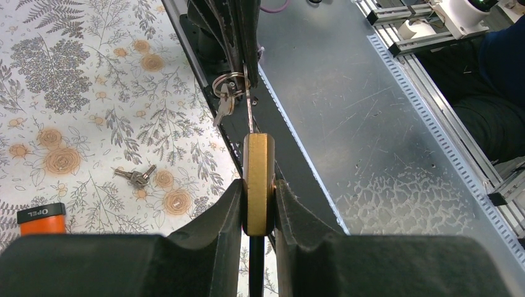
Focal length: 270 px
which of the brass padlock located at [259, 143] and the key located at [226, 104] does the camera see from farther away key
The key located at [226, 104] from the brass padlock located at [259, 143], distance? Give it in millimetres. 58
